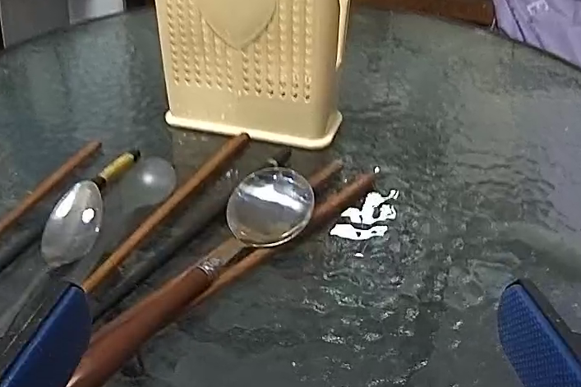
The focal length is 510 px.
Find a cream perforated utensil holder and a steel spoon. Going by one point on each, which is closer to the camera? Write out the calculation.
Cream perforated utensil holder: pixel (255, 26), depth ≈ 33.5 cm
Steel spoon: pixel (77, 229), depth ≈ 25.3 cm
Comparison: 25.3 < 33.5
Closer: steel spoon
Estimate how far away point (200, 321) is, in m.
0.224
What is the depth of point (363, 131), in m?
0.396
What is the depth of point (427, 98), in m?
0.460
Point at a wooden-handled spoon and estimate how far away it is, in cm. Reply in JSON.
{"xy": [267, 207], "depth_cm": 26.3}
